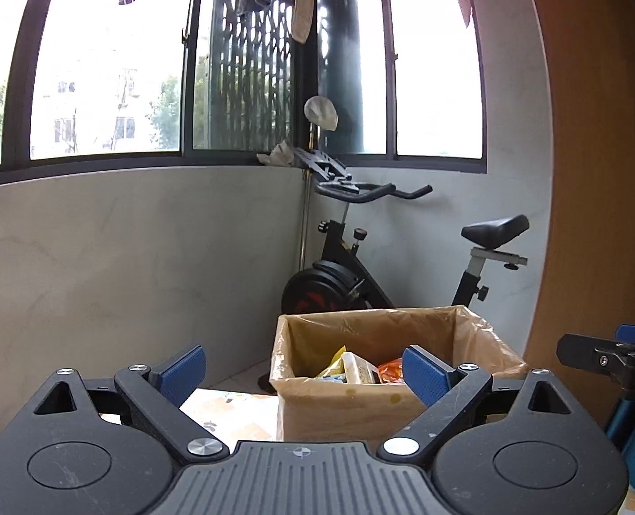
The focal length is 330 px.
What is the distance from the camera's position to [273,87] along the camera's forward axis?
1713 mm

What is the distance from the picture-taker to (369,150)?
1645 millimetres

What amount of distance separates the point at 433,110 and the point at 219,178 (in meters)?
1.02

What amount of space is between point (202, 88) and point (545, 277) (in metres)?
1.53

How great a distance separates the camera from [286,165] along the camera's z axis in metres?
1.61

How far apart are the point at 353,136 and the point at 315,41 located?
0.68m

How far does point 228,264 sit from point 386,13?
4.970 ft

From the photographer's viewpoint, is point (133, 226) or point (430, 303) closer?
point (133, 226)

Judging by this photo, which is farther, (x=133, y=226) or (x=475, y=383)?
(x=133, y=226)

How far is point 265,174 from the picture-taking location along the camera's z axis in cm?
148.9

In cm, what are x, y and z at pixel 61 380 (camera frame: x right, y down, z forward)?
(-7.4, 3.5, 7.1)

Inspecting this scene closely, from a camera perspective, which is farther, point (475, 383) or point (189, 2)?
point (189, 2)

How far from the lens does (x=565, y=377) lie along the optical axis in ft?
1.93

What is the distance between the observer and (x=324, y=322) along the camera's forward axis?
50.9 centimetres

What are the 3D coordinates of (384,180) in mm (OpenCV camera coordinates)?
(306, -350, 1466)

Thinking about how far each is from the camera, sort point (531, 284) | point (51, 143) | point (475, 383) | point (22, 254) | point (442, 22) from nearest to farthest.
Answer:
point (475, 383)
point (22, 254)
point (51, 143)
point (531, 284)
point (442, 22)

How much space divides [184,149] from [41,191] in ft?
2.14

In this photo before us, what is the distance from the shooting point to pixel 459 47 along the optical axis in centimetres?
122.2

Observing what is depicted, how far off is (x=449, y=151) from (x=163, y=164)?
1.24 metres

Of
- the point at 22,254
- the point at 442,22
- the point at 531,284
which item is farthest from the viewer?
the point at 442,22

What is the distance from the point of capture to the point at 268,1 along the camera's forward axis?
0.86 meters

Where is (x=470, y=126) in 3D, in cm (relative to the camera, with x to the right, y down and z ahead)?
(68.7, -58.8, 129.8)

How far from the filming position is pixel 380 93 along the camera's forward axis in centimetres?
154.5
